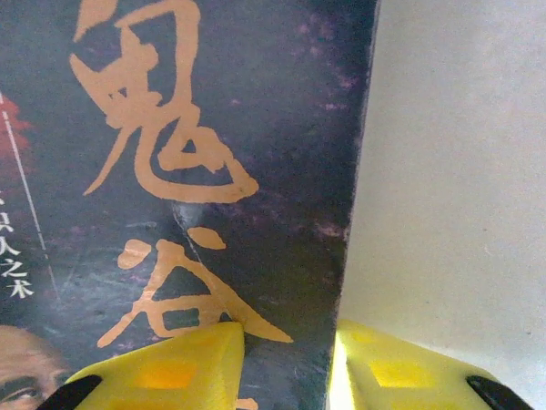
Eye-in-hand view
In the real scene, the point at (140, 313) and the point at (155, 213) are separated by 0.027 m, point to point.
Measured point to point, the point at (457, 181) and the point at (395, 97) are 0.021 m apart.
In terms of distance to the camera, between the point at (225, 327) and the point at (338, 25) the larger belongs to the point at (225, 327).
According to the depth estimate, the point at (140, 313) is 0.084 m from the camera.
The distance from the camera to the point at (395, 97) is 0.069 m.
